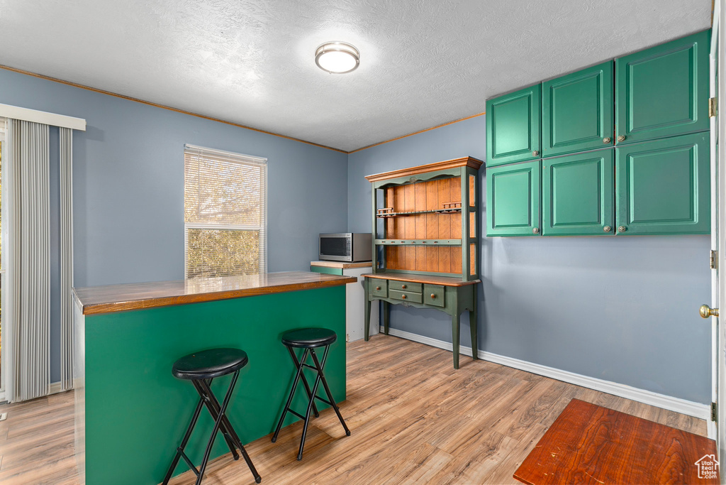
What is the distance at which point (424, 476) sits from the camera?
1783 mm

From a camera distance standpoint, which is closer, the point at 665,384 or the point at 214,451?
the point at 214,451

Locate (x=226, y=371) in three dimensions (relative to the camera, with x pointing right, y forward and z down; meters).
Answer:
(-0.64, 1.60, 0.61)

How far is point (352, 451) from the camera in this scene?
78.5 inches

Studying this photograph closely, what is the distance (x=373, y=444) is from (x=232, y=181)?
9.78 ft

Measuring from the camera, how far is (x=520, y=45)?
2.31 meters

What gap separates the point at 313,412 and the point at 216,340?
937 mm

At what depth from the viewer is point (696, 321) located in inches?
92.0

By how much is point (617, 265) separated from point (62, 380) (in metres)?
4.58

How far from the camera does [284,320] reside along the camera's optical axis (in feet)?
7.40

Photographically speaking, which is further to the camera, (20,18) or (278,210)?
(278,210)

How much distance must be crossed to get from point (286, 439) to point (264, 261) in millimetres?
2263

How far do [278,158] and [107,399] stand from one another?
123 inches

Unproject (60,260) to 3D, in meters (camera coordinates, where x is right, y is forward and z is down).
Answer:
(-2.45, 2.75, 0.15)

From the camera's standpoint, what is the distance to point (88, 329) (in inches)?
61.2

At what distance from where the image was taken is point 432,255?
3.93 metres

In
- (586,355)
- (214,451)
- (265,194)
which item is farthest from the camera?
(265,194)

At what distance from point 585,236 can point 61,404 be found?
4.36 m

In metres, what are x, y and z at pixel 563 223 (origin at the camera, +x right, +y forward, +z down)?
(1.61, 2.72, -0.15)

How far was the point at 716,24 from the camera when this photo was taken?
1773mm

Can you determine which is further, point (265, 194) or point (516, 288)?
point (265, 194)

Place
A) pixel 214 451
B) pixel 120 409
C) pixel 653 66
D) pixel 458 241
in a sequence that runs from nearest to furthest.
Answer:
pixel 120 409, pixel 214 451, pixel 653 66, pixel 458 241

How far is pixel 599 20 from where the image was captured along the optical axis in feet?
6.72
